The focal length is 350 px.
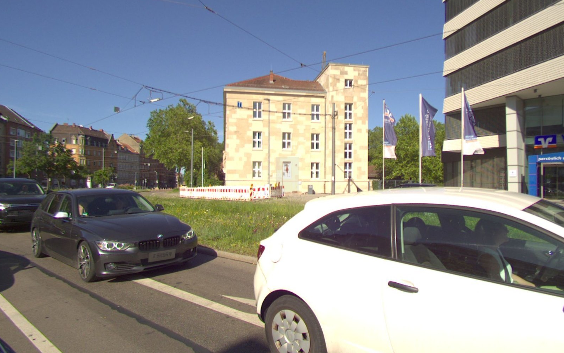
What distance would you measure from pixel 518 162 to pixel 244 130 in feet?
90.6

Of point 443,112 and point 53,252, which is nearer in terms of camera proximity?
point 53,252

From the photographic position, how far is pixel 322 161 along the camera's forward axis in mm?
43481

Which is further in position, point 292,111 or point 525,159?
point 292,111

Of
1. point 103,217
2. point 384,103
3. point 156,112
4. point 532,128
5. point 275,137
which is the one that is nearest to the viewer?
point 103,217

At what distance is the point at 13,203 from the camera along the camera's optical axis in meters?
10.6

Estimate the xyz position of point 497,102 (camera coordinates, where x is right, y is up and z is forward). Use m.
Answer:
(18.67, 6.24, 30.36)

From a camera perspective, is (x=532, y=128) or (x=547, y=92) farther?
(x=532, y=128)

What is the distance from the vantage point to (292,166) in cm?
4317

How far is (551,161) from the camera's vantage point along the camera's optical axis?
26.1m

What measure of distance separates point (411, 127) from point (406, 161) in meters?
6.59

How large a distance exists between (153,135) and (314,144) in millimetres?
34447

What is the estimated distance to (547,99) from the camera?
2857 centimetres

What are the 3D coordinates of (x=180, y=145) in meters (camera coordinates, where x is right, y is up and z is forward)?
(-19.62, 5.81, 67.95)

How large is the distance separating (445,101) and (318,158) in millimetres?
15380

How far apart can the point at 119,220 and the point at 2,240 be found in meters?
6.28

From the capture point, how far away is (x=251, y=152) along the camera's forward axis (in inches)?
1657

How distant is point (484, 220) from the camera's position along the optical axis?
2520 millimetres

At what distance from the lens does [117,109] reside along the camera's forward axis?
2121 cm

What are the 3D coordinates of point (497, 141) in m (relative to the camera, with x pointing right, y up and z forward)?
(19.06, 3.04, 30.97)

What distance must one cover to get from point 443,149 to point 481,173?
13.5ft

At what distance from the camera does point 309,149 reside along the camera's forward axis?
142 ft

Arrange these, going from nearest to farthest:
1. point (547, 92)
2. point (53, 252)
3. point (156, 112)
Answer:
1. point (53, 252)
2. point (547, 92)
3. point (156, 112)
